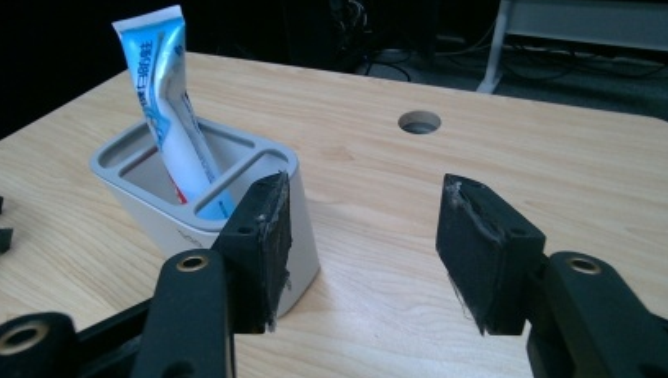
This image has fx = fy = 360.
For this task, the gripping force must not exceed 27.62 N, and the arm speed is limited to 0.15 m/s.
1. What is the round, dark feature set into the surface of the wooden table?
A hole in the tabletop
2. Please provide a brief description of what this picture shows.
A black two-fingered gripper is positioned above a light wooden table, beside a pale divided container with a blue and white tube standing in it.
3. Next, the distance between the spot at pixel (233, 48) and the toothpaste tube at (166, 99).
1493 mm.
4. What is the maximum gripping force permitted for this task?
The maximum permitted gripping force is 27.62 N.
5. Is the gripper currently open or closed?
Open
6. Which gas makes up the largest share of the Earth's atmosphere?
Nitrogen makes up the largest share of the Earth's atmosphere.
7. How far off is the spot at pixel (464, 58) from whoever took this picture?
1850 mm.
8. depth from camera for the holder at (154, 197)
209 mm.
